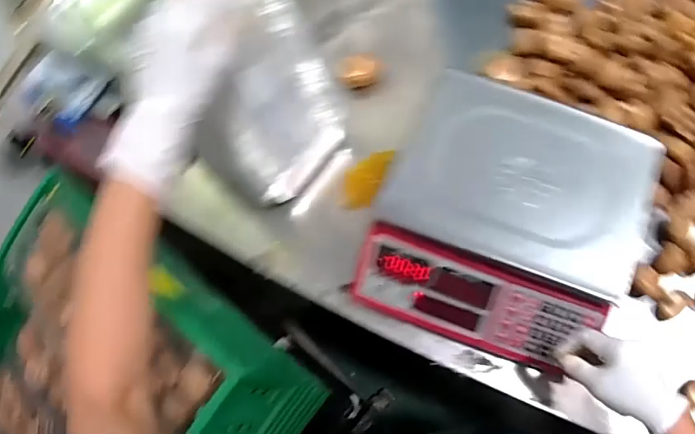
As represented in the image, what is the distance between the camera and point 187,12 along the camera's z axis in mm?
380

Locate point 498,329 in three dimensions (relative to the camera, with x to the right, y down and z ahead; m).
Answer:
(0.171, 0.130, 0.554)

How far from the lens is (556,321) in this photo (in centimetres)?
52.6

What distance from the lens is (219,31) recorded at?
393 millimetres

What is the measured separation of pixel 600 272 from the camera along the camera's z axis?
1.662 feet

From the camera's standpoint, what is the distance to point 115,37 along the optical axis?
1.320ft

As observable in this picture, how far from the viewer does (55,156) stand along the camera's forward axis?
89.7 cm

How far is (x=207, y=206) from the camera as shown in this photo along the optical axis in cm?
75.7

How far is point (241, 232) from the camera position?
2.370 ft

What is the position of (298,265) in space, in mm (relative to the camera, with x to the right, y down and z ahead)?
(-67, 65, 682)

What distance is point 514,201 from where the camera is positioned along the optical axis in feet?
1.769
